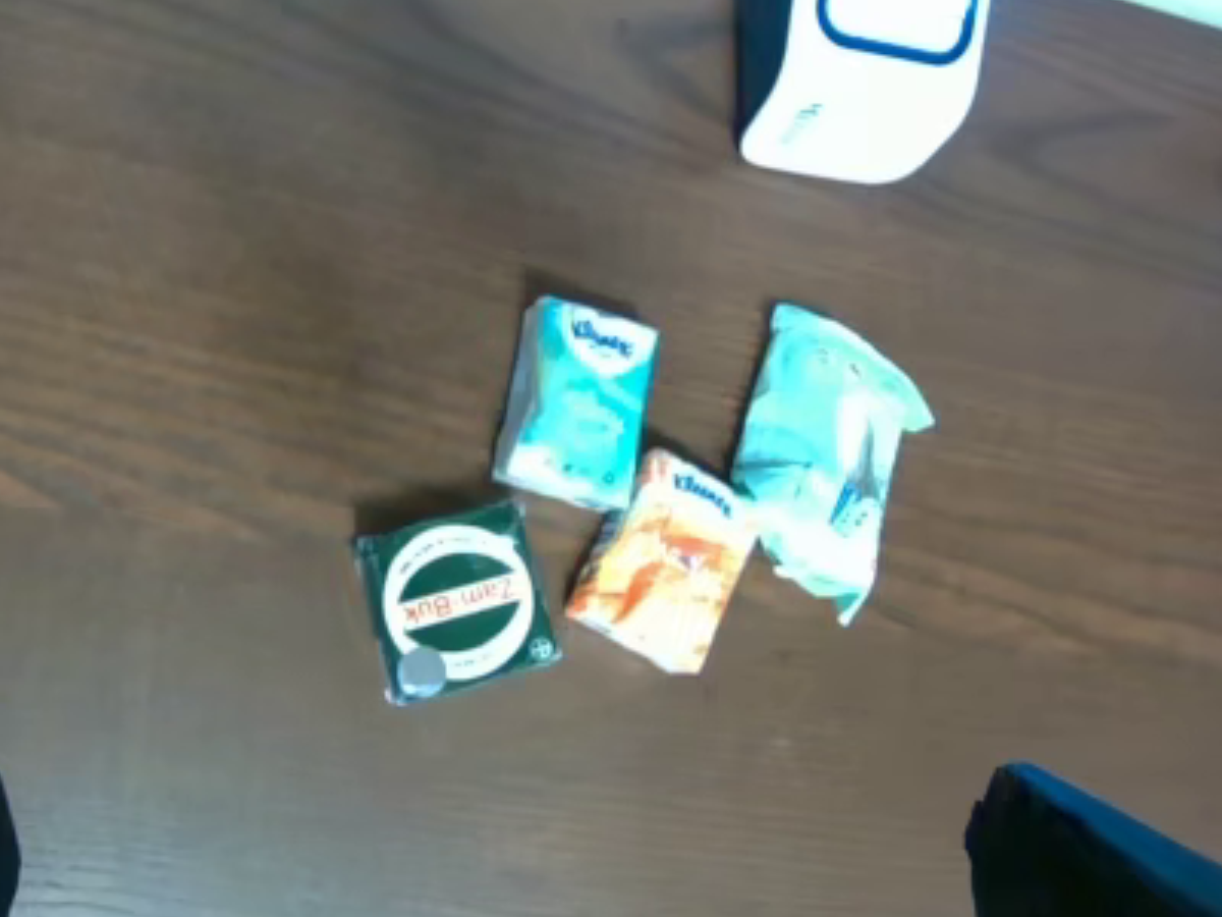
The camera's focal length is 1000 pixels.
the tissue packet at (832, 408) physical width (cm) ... 6
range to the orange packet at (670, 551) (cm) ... 38
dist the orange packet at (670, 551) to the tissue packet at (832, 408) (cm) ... 9
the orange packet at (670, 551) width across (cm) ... 5
